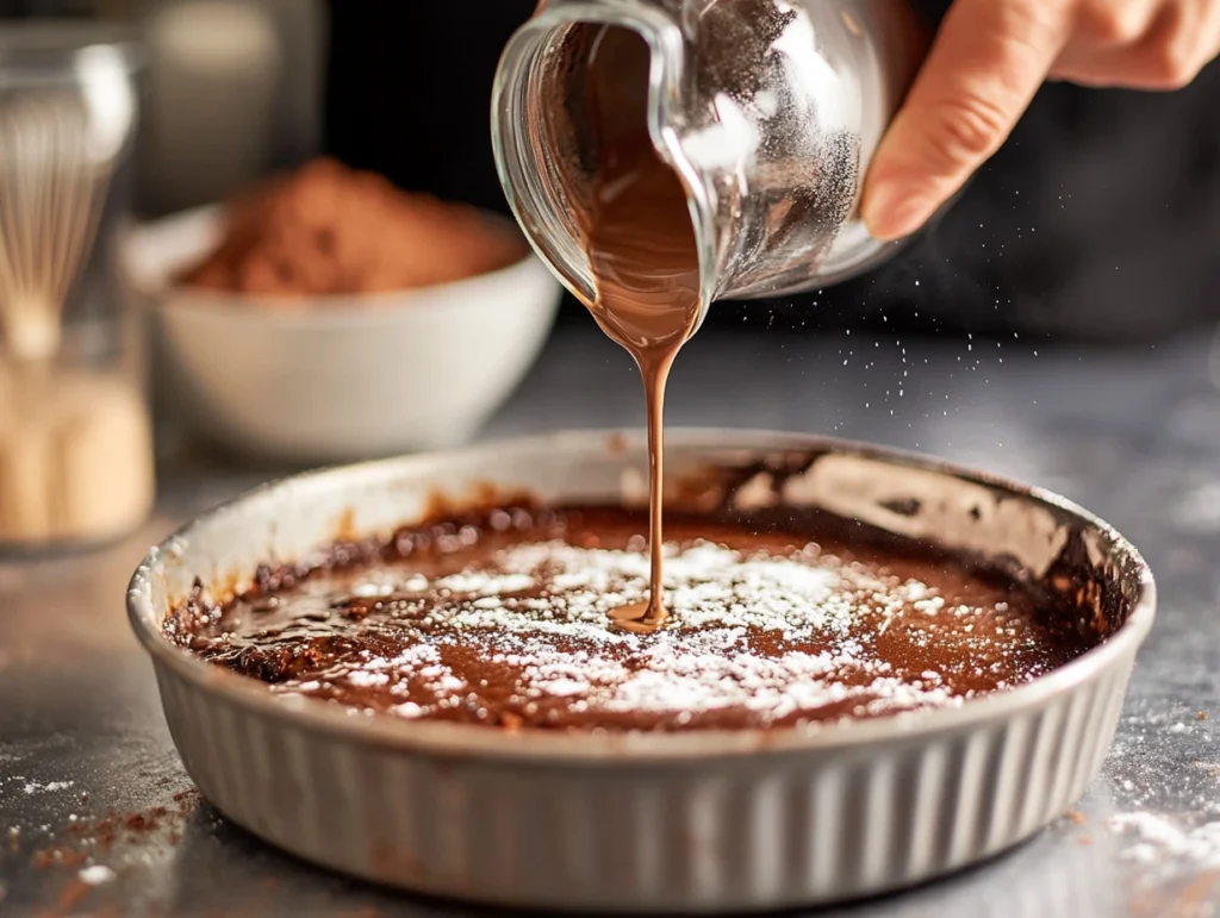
Operator: I want the one farther from the camera, the white bowl near 334,354 or the pouring chocolate stream. Answer in a sentence.
Robot: That's the white bowl.
Operator: How far off is the cocoa powder in bowl near 348,237 from whoever took this picture, in cm? Tell me briefly.
Robot: Estimated at 83.5 cm.
Operator: Which is further into the scene, the white ceramic baking dish or the chocolate batter near 582,675? Answer in a sentence.
Robot: The chocolate batter lies farther out.
Operator: Depth of the spot at 842,6 from the viewer, in cm? Tell me briefly.
Robot: Roughly 59.4 cm.
Operator: Report the depth value at the spot at 574,139. Give it in cm. Tell me briefly.
Robot: About 60.4 cm from the camera.
